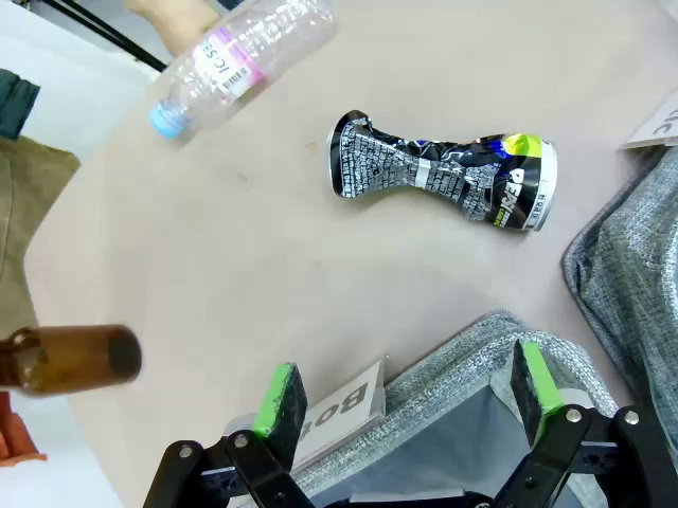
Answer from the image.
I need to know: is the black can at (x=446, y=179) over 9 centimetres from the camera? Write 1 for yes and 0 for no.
1
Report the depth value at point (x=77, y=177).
Roughly 34.5 centimetres
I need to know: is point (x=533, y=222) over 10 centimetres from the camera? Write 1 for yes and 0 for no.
1
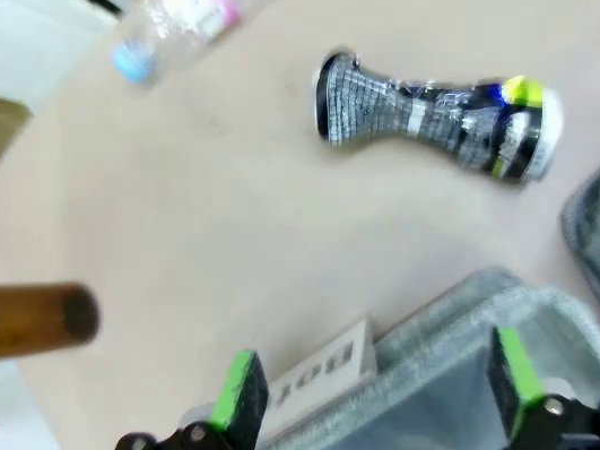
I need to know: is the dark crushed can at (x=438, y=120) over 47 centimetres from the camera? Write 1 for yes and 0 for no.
0
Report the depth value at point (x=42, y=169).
Roughly 33.0 centimetres
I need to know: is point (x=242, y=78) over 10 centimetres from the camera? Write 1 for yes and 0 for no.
1
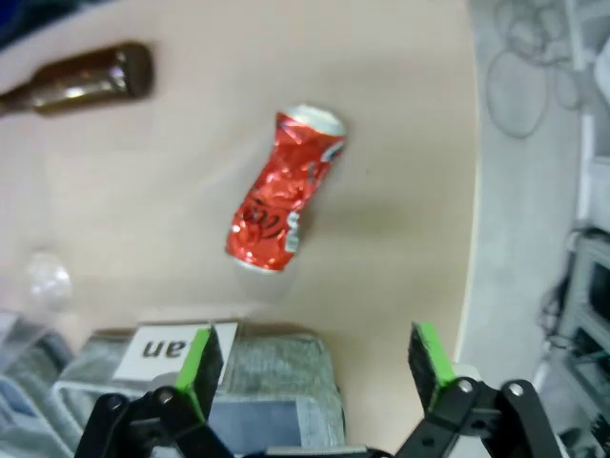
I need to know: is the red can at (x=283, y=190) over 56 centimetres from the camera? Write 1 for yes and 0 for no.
0
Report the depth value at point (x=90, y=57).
Roughly 21.3 centimetres
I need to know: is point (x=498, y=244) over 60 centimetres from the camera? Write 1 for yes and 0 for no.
1
